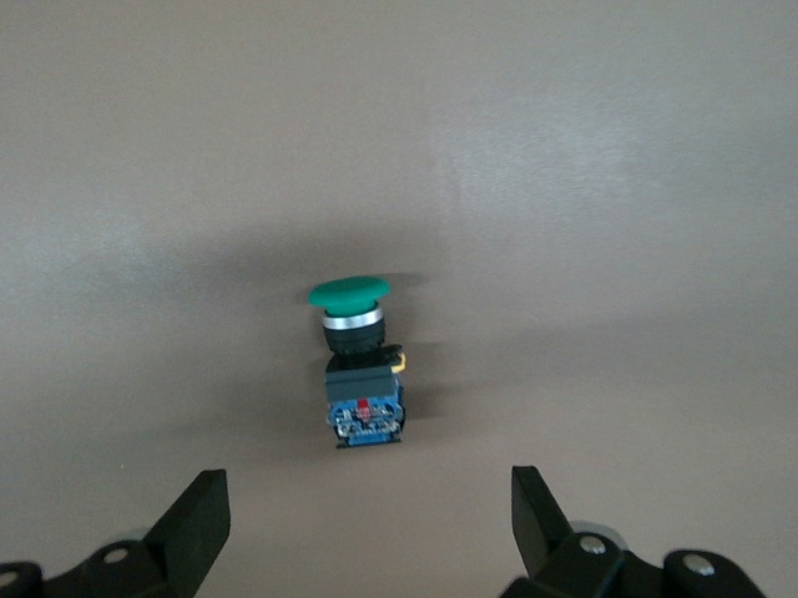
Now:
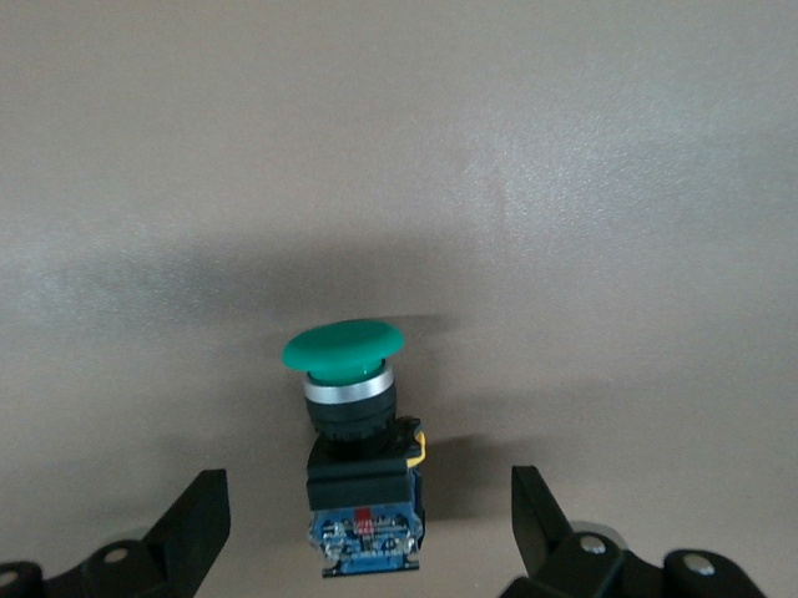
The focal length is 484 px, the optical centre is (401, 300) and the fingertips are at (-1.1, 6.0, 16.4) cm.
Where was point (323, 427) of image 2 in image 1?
[335, 346]
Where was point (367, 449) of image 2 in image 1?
[365, 360]
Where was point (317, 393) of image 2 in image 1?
[330, 322]
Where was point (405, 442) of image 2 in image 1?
[391, 358]
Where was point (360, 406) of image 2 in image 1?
[360, 331]
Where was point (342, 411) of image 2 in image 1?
[348, 334]
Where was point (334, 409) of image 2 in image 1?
[343, 333]
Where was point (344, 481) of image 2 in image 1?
[350, 382]
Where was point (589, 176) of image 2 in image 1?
[518, 175]
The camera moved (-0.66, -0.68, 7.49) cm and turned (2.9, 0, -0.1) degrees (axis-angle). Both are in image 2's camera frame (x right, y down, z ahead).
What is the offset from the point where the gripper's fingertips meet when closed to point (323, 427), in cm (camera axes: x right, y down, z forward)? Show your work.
In image 1: (335, 346)
Lens distortion: small
Without the rotation = (335, 346) rotated by (-2.9, 0, 0.1) degrees = (334, 371)
Parallax in y = 371 - 427 = -56 px
Pixels from centre = 371 - 300 = 71 px
Depth = (focal length * move down - pixels from centre * move ahead) / parallax = (484 * (-0.68) - 71 * 7.49) / (-56) = (-329.12 - 531.79) / (-56) = -860.91 / (-56) = 15.4 cm
Right of the camera = (x - centre x) * depth / focal length = (323 - 401) * 15.4 / 484 = -2.5 cm
Down from the camera = (y - centre y) * depth / focal length = (427 - 300) * 15.4 / 484 = 4.0 cm
Offset = (right, down, depth) - fingertips = (-2.5, 4.0, 15.4) - (-1.1, 6.0, 16.4) = (-1.4, -2.0, -1.0) cm
Is that point where the fingertips would close? no
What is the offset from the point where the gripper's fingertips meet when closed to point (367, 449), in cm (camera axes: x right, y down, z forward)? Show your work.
In image 1: (365, 360)
Lens distortion: small
Without the rotation = (365, 360) rotated by (-2.9, 0, 0.1) degrees = (365, 385)
Parallax in y = 385 - 449 = -64 px
Pixels from centre = 385 - 300 = 85 px
Depth = (focal length * move down - pixels from centre * move ahead) / parallax = (484 * (-0.68) - 85 * 7.49) / (-64) = (-329.12 - 636.65) / (-64) = -965.77 / (-64) = 15.1 cm
Right of the camera = (x - centre x) * depth / focal length = (367 - 401) * 15.1 / 484 = -1.1 cm
Down from the camera = (y - centre y) * depth / focal length = (449 - 300) * 15.1 / 484 = 4.6 cm
Offset = (right, down, depth) - fingertips = (-1.1, 4.6, 15.1) - (-1.1, 6.0, 16.4) = (0.0, -1.4, -1.3) cm
Is that point where the fingertips would close? maybe
